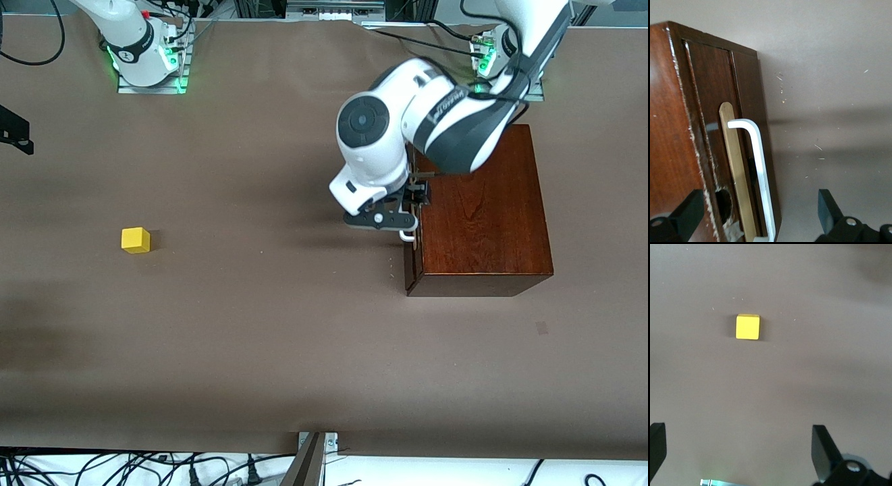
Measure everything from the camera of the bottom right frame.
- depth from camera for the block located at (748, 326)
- roughly 0.542 metres
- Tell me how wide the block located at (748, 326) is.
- roughly 0.052 metres
